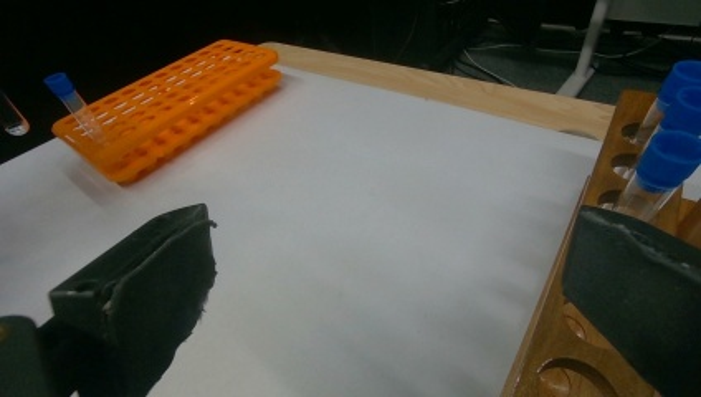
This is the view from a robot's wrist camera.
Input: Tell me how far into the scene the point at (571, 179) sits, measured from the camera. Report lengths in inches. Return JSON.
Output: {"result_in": 11.3}
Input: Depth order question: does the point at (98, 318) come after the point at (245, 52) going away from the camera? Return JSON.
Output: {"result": false}
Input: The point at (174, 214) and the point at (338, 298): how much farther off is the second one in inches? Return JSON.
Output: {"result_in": 6.4}
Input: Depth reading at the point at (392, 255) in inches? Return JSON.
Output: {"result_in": 10.3}
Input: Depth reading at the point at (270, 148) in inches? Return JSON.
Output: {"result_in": 15.1}
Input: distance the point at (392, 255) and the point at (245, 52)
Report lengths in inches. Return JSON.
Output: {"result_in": 13.7}
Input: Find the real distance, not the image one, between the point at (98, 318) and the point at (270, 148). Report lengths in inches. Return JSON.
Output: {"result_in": 13.4}
